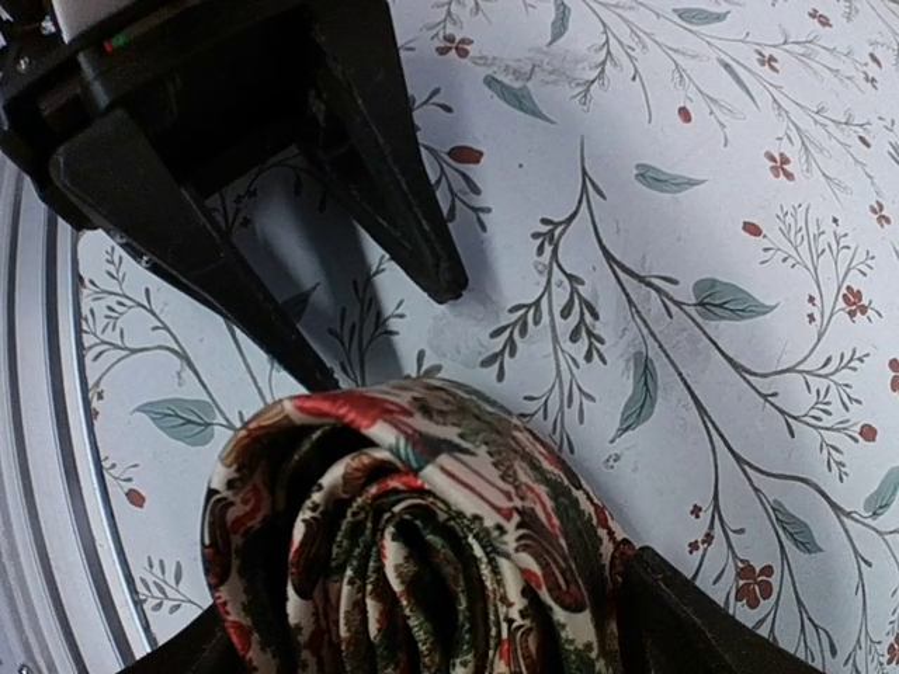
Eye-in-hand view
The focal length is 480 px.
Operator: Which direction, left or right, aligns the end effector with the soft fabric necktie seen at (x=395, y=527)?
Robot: From what I can see, left.
